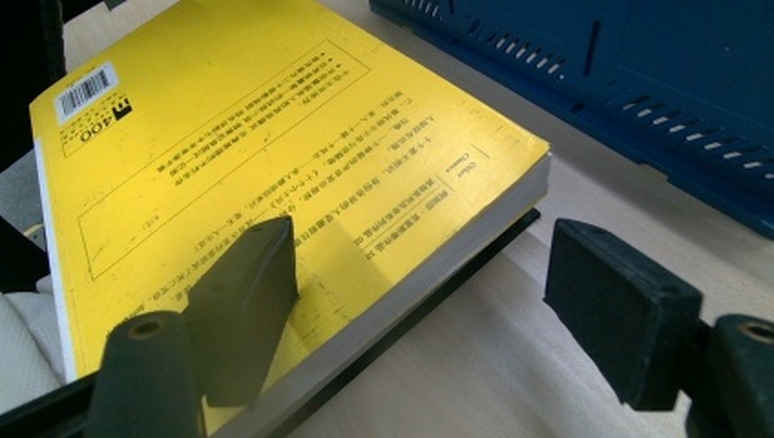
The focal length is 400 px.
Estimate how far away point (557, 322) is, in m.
0.14
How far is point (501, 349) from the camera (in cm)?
13.7
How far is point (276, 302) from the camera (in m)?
0.08
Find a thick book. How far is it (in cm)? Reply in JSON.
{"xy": [249, 115], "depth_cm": 15.5}
